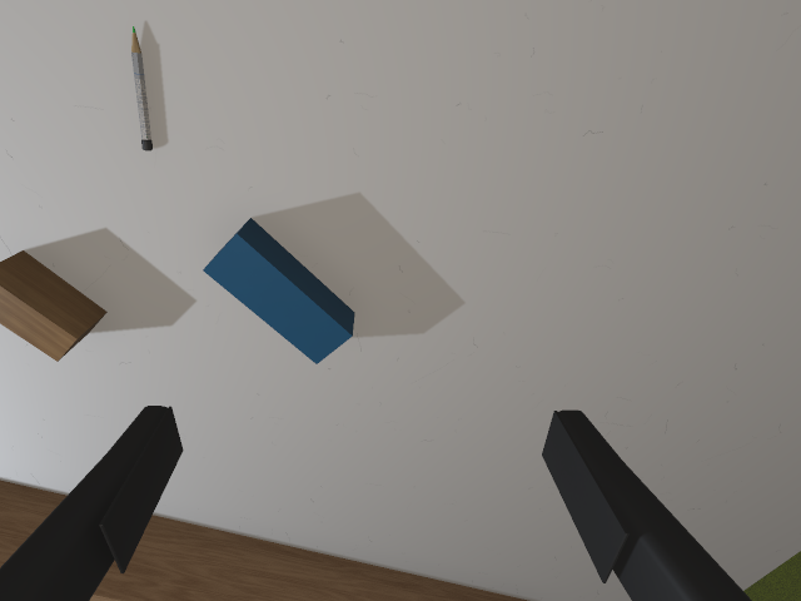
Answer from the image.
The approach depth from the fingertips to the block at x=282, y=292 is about 25.2 cm.
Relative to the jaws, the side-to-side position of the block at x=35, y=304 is 30.7 cm to the left.
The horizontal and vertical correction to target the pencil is 17.9 cm to the left and 7.4 cm up.
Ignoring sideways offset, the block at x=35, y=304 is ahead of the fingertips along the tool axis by 25.8 cm.
